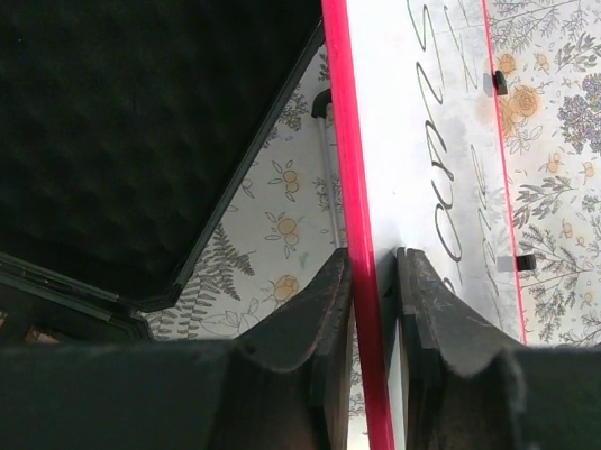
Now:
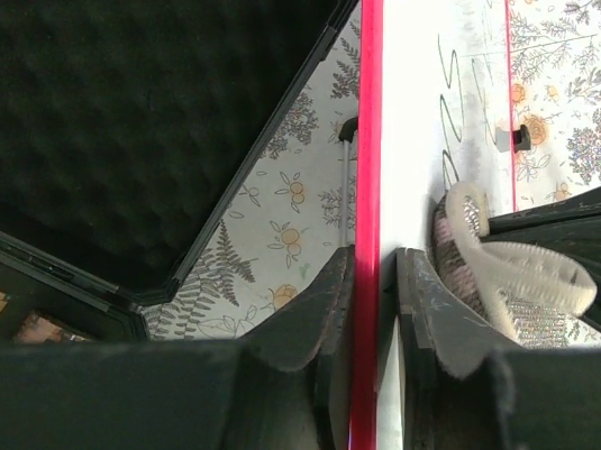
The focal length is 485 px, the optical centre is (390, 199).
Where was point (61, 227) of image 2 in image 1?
[52, 238]
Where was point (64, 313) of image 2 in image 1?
[65, 326]
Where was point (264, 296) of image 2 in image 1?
[265, 289]
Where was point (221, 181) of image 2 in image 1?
[217, 182]
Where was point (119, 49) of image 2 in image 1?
[98, 51]
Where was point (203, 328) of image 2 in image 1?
[206, 325]
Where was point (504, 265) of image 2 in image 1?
moved
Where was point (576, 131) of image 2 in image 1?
[567, 100]
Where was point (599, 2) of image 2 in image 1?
out of view
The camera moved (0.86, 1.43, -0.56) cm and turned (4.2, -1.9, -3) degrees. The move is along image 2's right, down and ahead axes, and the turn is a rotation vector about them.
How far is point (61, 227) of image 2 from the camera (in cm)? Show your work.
Match in image 1: (52, 238)
Lens distortion: small
Without the rotation = (52, 238) rotated by (-4.2, 1.9, 3) degrees = (71, 256)
Disparity in y = 256 - 227 = 29 px
Pixels from centre = 256 - 199 = 57 px
Depth = (focal length * move down - pixels from centre * move ahead) / disparity = (485 * 1.43 - 57 * (-0.56)) / 29 = (693.55 - (-31.92)) / 29 = 725.47 / 29 = 25.0 cm
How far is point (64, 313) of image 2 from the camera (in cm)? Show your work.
Match in image 1: (65, 326)
Lens distortion: small
Without the rotation = (65, 326) rotated by (-4.2, 1.9, 3) degrees = (74, 345)
Disparity in y = 345 - 313 = 32 px
Pixels from centre = 345 - 199 = 146 px
Depth = (focal length * move down - pixels from centre * move ahead) / disparity = (485 * 1.43 - 146 * (-0.56)) / 32 = (693.55 - (-81.76)) / 32 = 775.31 / 32 = 24.2 cm
